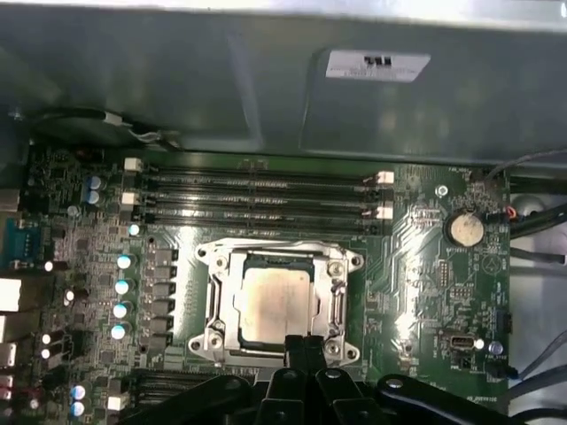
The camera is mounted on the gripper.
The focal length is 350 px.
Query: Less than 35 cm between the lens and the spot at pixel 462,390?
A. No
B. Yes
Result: B.
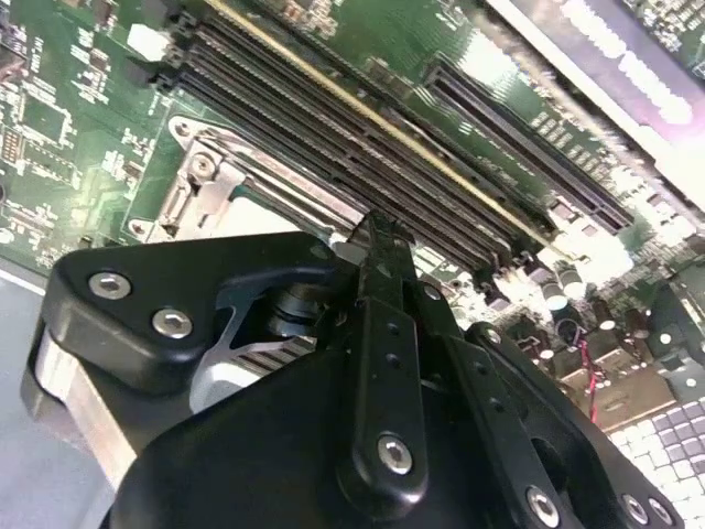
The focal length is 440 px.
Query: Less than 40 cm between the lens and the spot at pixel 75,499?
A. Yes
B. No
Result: A.
